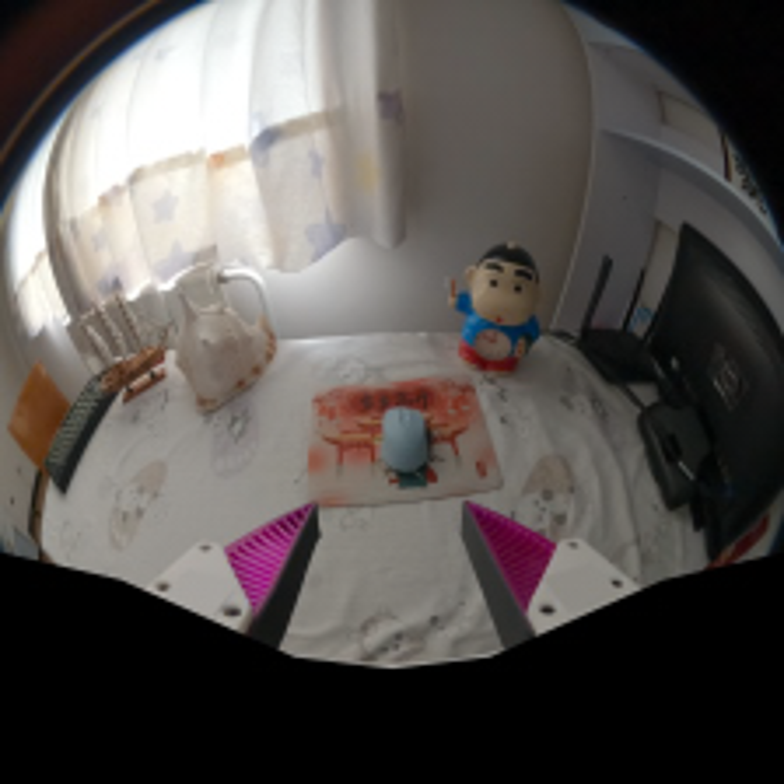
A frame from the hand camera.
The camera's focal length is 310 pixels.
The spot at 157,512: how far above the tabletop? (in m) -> ~0.000 meters
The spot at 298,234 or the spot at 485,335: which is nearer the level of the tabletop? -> The spot at 485,335
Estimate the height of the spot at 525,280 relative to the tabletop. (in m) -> ~0.190 meters
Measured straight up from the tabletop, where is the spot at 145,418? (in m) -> ~0.000 meters
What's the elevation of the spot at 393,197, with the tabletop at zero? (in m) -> ~0.238 meters
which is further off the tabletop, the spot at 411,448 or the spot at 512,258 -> The spot at 512,258
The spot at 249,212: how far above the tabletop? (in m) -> ~0.237 meters
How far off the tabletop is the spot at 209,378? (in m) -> ~0.062 meters
